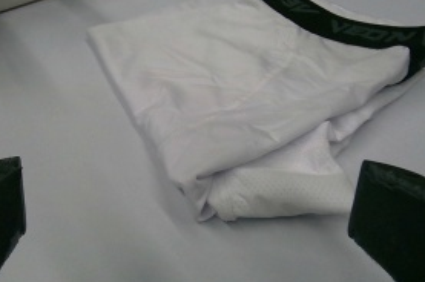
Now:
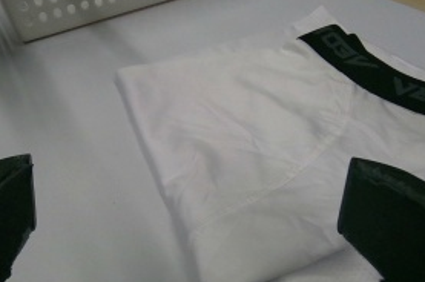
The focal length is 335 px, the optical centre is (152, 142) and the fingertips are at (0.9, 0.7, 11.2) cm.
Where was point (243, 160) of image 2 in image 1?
[203, 91]
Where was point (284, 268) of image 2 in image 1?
[236, 159]
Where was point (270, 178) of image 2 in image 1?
[226, 102]
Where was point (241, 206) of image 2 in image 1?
[201, 122]
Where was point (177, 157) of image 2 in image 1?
[146, 93]
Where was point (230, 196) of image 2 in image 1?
[192, 117]
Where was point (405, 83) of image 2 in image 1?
[341, 23]
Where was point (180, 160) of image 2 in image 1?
[148, 96]
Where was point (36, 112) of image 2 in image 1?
[11, 72]
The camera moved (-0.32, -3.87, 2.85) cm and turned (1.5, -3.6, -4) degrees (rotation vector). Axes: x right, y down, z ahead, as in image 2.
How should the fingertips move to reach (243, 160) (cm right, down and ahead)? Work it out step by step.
Same point in image 1: (203, 91)
Lens distortion: small
Corrected for the turn = (203, 91) rotated by (-1.5, 3.6, 4) degrees = (228, 104)
Parallax in y = 104 - 160 = -56 px
Pixels from centre = 104 - 142 = -38 px
Depth = (focal length · move down - pixels from centre · move ahead) / parallax = (335 · (-3.87) - (-38) · 2.85) / (-56) = (-1296.45 - (-108.3)) / (-56) = -1188.15 / (-56) = 21.2 cm
Right of the camera = (x - centre x) · depth / focal length = (243 - 152) · 21.2 / 335 = 5.8 cm
Down from the camera = (y - centre y) · depth / focal length = (160 - 142) · 21.2 / 335 = 1.1 cm
From the fingertips = (right, down, depth) - fingertips = (5.8, 1.1, 21.2) - (0.9, 0.7, 11.2) = (4.9, 0.4, 10.0) cm
Would closing now pinch that exact spot? no
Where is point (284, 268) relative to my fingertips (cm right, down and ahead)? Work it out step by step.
Same point in image 1: (236, 159)
Lens distortion: small
Corrected for the turn = (236, 159) rotated by (-1.5, 3.6, 4) degrees = (257, 175)
Parallax in y = 175 - 268 = -93 px
Pixels from centre = 175 - 142 = 33 px
Depth = (focal length · move down - pixels from centre · move ahead) / parallax = (335 · (-3.87) - 33 · 2.85) / (-93) = (-1296.45 - 94.05) / (-93) = -1390.5 / (-93) = 15.0 cm
Right of the camera = (x - centre x) · depth / focal length = (284 - 152) · 15.0 / 335 = 5.9 cm
Down from the camera = (y - centre y) · depth / focal length = (268 - 142) · 15.0 / 335 = 5.6 cm
From the fingertips = (right, down, depth) - fingertips = (5.9, 5.6, 15.0) - (0.9, 0.7, 11.2) = (5.0, 4.9, 3.8) cm
Would closing now pinch that exact spot? no
